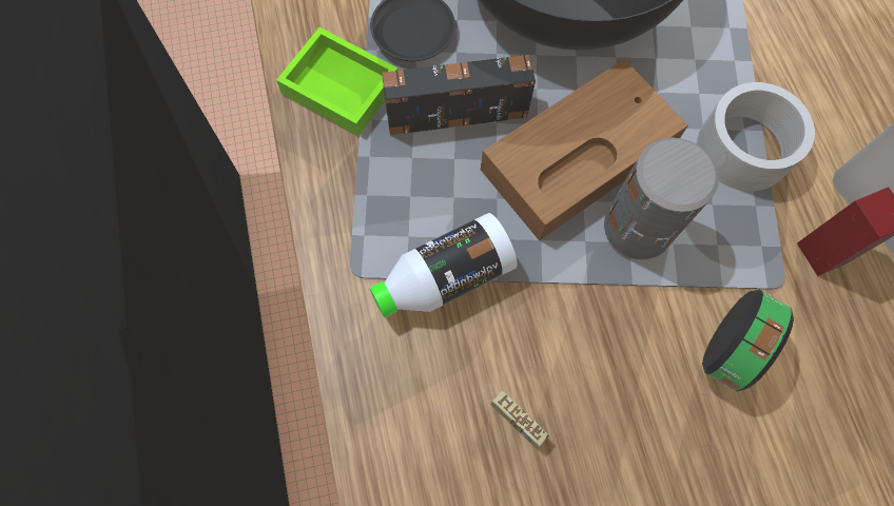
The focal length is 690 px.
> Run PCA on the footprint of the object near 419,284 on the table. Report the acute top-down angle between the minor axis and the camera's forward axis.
28 deg
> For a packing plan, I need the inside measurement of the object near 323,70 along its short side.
0.06 metres
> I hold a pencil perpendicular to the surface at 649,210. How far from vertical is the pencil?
90 deg
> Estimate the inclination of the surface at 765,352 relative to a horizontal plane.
25 deg
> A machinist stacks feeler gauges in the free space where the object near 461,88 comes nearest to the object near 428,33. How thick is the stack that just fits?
0.05 metres
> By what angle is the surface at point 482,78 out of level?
0 deg
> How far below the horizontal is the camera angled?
70 deg
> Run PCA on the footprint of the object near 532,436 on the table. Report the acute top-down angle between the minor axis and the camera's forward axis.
44 deg
